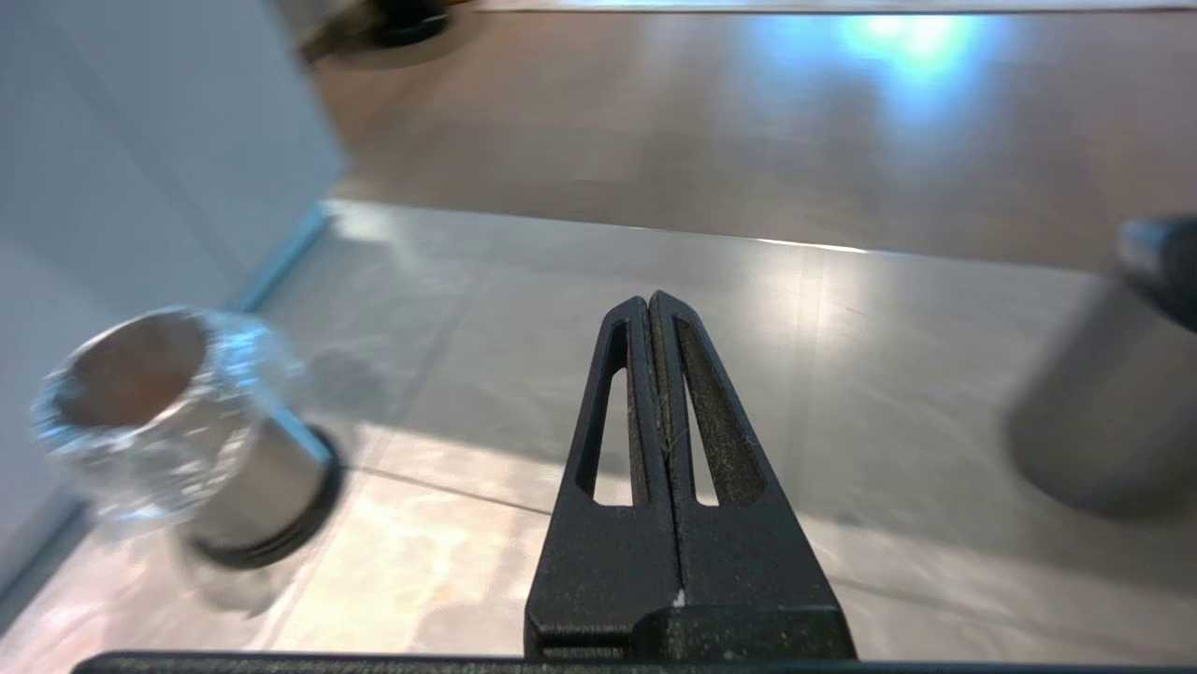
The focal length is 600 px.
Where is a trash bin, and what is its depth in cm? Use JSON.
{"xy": [172, 433], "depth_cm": 60.9}
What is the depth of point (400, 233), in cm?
121.4
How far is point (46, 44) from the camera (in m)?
0.712
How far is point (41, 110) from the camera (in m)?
0.716
